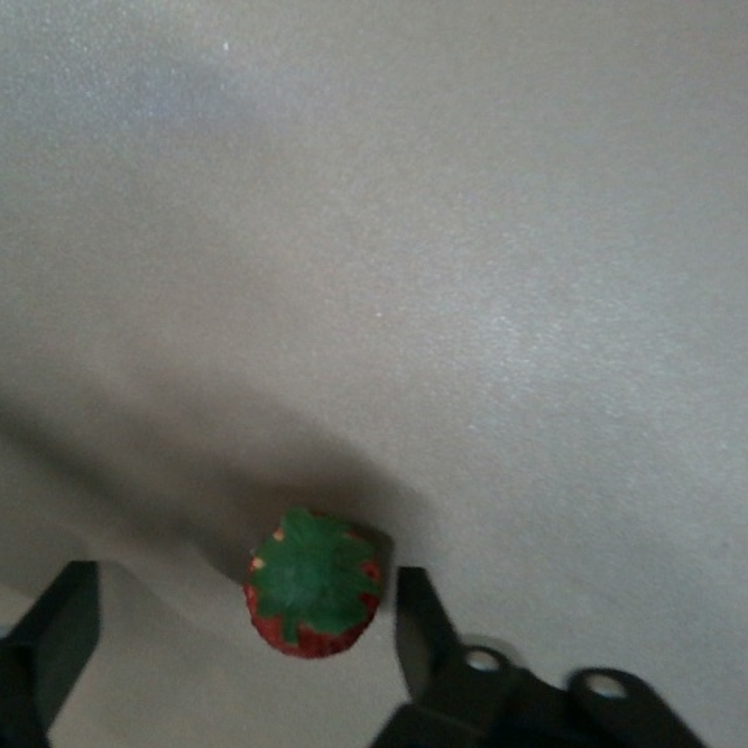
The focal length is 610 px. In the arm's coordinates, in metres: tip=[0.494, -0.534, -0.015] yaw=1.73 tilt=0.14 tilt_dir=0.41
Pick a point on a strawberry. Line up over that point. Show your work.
Strawberry: pixel (314, 583)
Where the gripper would land: (247, 609)
Offset right in the image ≈ 0.017 m
Offset up in the image ≈ 0.022 m
Image right, in the arm's axes = (cos(yaw), sin(yaw)) = (cos(1.73), sin(1.73)) = (-0.159, 0.987)
Image up, in the arm's axes = (-sin(yaw), cos(yaw)) = (-0.987, -0.159)
Move = offset right · image right + offset up · image up = 0.017 · (-0.159, 0.987) + 0.022 · (-0.987, -0.159) = (-0.024, 0.013) m
Target = tip + move = (0.494, -0.534) + (-0.024, 0.013) = (0.470, -0.521) m
Length of the move = √((-0.024)² + 0.013²) = 0.027 m
Lined up before the move (within 0.02 m)? 0.027 ≥ 0.02, so no
